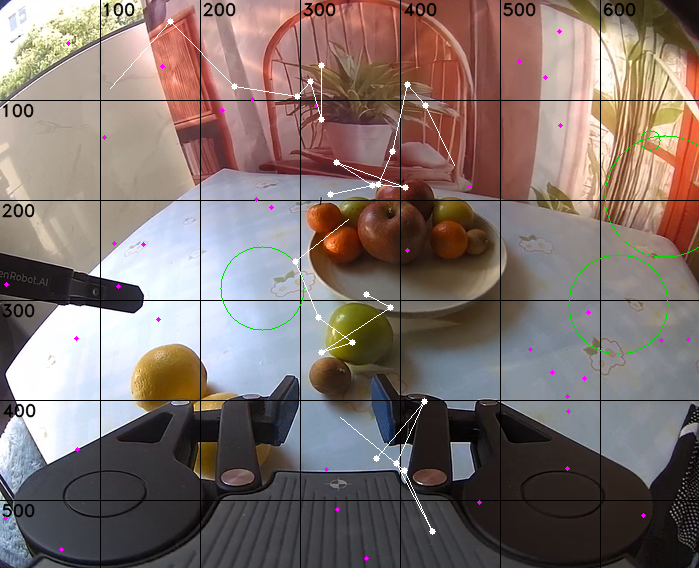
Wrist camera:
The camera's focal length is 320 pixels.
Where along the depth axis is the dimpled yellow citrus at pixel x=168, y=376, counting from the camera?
roughly 20.6 cm
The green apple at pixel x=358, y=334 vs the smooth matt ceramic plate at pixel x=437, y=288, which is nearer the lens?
the green apple
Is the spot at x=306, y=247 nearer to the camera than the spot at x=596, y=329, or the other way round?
the spot at x=596, y=329
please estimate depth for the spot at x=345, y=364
roughly 22.9 cm
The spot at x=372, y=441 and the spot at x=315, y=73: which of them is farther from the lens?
the spot at x=315, y=73
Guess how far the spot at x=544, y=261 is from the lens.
roughly 30.4 cm
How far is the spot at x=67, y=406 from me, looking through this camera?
roughly 24.5 cm
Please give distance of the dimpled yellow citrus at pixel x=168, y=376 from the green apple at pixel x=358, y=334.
roughly 13.8 cm
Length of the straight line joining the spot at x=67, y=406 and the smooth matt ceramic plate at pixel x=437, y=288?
roughly 39.6 cm
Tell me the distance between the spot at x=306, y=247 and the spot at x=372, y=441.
roughly 23.9 cm
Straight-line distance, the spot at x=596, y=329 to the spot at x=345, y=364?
roughly 23.4 cm
